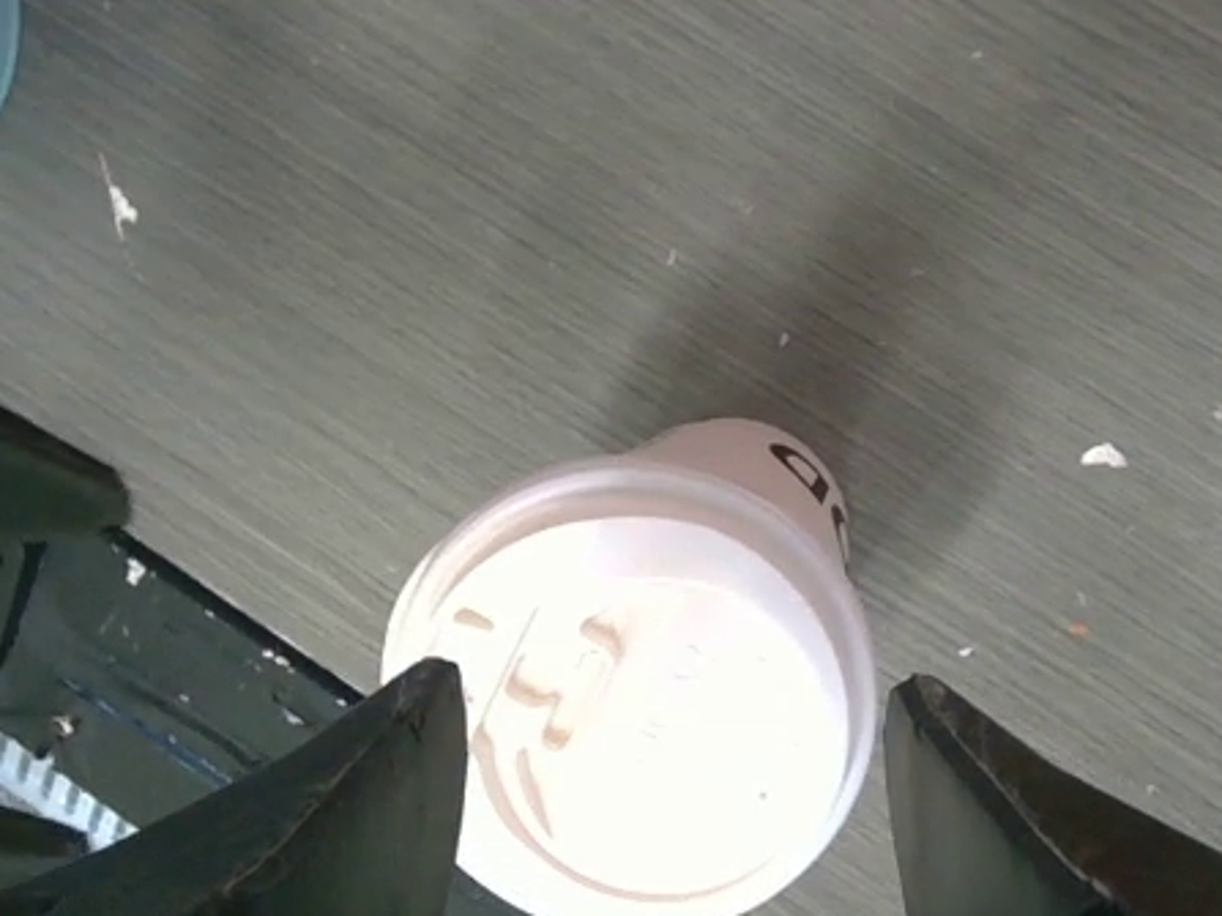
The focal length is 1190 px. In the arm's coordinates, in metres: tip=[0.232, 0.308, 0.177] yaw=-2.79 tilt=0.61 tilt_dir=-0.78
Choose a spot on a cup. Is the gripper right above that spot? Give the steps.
Cup: pixel (635, 602)
Spot straight below the gripper: (774, 550)
Gap right in the picture ~ -0.022 m
Gap up in the picture ~ -0.008 m
Picture right, in the arm's axes = (cos(yaw), sin(yaw)) = (cos(-2.79), sin(-2.79)) = (-0.939, -0.344)
Picture up, in the arm's axes = (-sin(yaw), cos(yaw)) = (0.344, -0.939)
Move = gap right * picture right + gap up * picture up = -0.022 * (-0.939, -0.344) + (-0.008) * (0.344, -0.939) = (0.018, 0.015) m
Goal = tip + move = (0.232, 0.308) + (0.018, 0.015) = (0.250, 0.323) m
Length of the move = sqrt(0.018**2 + 0.015**2) = 0.023 m
Lined up (within 0.02 m)? 0.023 >= 0.02, so no
